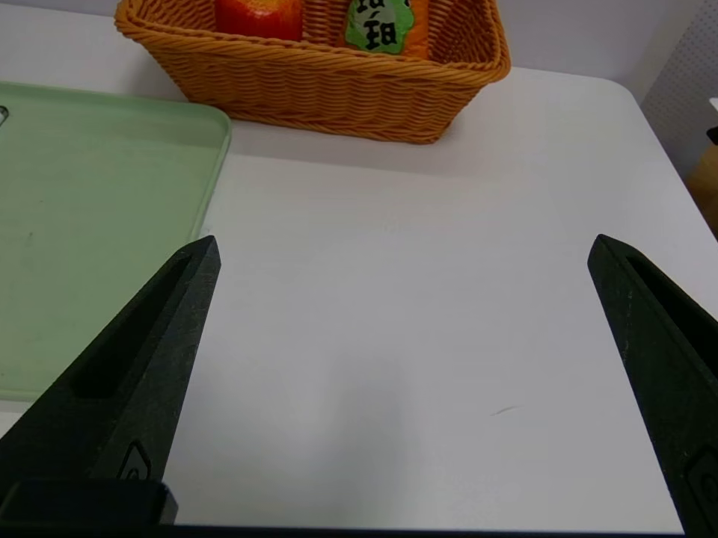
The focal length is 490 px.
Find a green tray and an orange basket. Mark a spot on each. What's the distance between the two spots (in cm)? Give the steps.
Green tray: at (72, 206), depth ≈ 33.4 cm
Orange basket: at (308, 84), depth ≈ 37.3 cm
Gap across the image ≈ 18.7 cm
Depth gap = 37.3 - 33.4 = 3.9 cm
Straight-line distance = √(gap across the image² + depth gap²) = √(18.7² + 3.9²) = 19.1 cm
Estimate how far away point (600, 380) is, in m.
0.296
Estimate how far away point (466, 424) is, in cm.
26.7
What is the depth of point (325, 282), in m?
0.321
